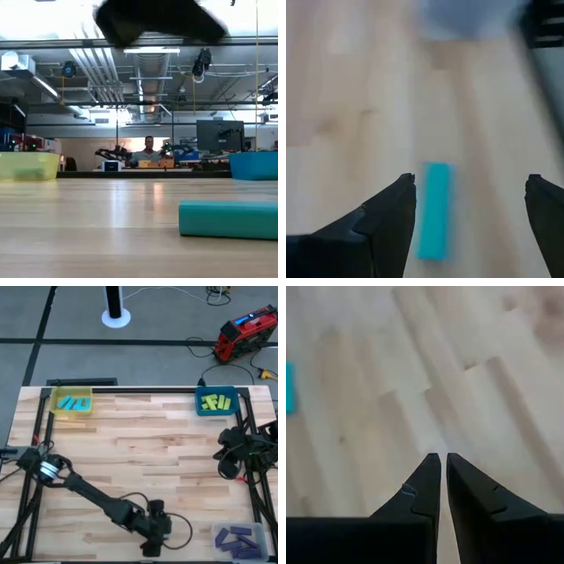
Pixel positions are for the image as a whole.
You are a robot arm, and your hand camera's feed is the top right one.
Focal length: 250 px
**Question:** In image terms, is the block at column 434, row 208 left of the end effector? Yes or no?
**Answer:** Yes.

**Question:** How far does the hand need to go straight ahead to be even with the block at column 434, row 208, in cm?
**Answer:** About 7.9 centimeters.

